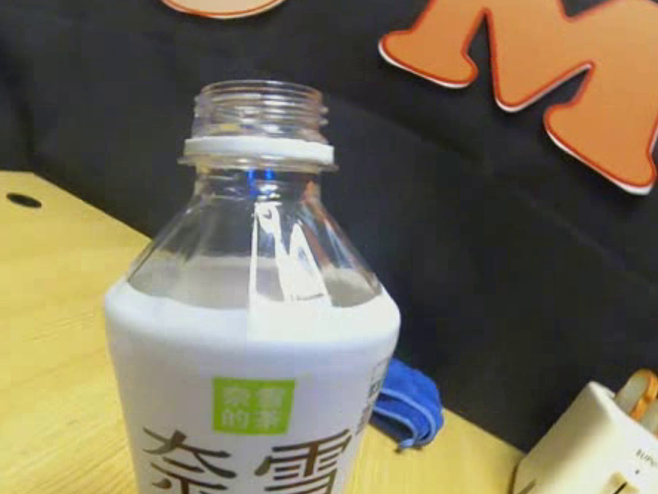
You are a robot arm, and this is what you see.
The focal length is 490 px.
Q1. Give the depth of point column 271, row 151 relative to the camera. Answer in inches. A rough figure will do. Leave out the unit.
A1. 3

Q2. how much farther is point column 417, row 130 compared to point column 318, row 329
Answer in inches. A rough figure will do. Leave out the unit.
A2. 18

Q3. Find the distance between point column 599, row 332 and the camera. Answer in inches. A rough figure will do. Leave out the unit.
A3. 19

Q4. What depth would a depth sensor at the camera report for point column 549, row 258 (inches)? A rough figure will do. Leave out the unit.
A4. 20

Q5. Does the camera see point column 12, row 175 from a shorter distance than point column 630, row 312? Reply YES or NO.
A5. NO

